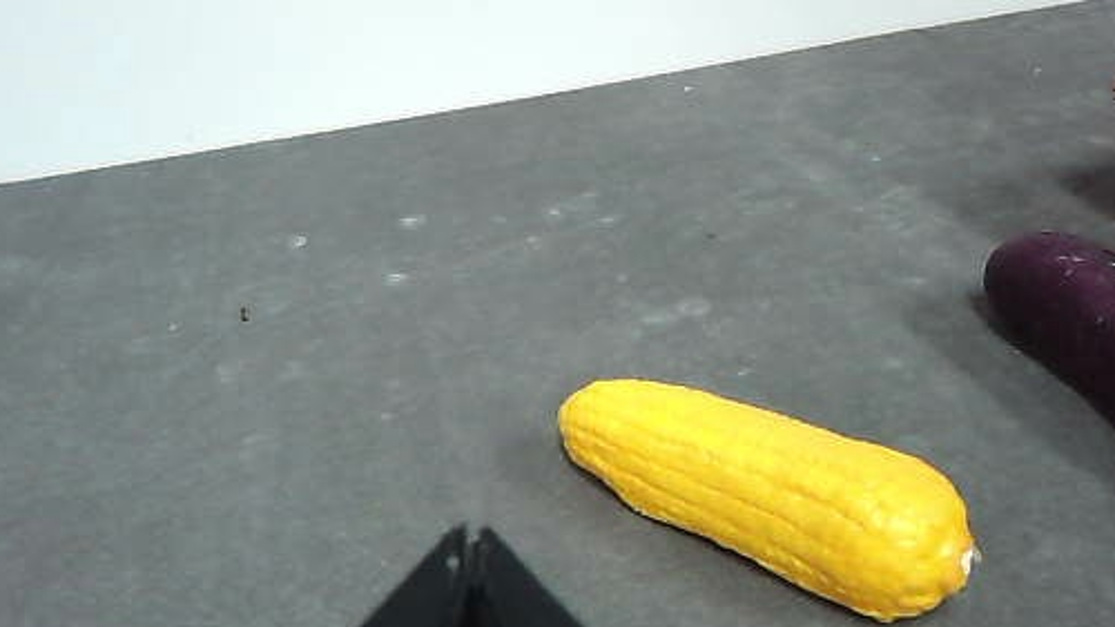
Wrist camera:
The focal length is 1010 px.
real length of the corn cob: 14 centimetres
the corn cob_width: 4 centimetres
